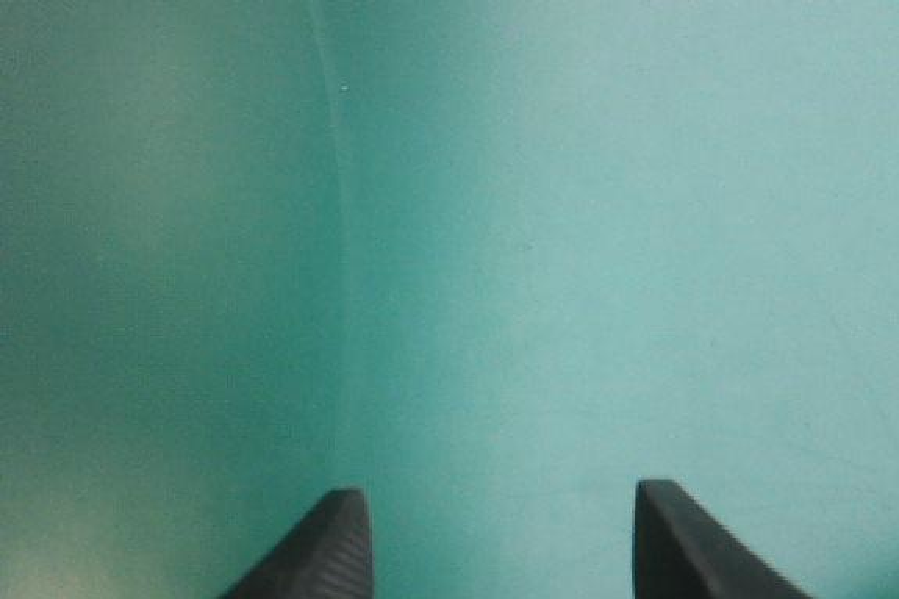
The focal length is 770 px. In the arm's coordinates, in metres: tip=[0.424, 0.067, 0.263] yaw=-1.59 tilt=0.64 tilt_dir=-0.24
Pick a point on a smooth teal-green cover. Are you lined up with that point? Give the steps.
Smooth teal-green cover: at (627, 236)
Going straight down, the gripper lands at: (422, 544)
Gap right in the image ~ 0.092 m
Gap up in the image ~ 0.130 m
Image right, in the arm's axes = (cos(yaw), sin(yaw)) = (cos(-1.59), sin(-1.59)) = (-0.019, -1.000)
Image up, in the arm's axes = (-sin(yaw), cos(yaw)) = (1.000, -0.019)
Move = gap right * image right + gap up * image up = 0.092 * (-0.019, -1.000) + 0.130 * (1.000, -0.019) = (0.128, -0.094) m
New position = tip + move = (0.424, 0.067) + (0.128, -0.094) = (0.552, -0.027) m
Distance to move = sqrt(0.128**2 + (-0.094)**2) = 0.159 m
Lined up (within 0.02 m)? 0.159 >= 0.02, so no
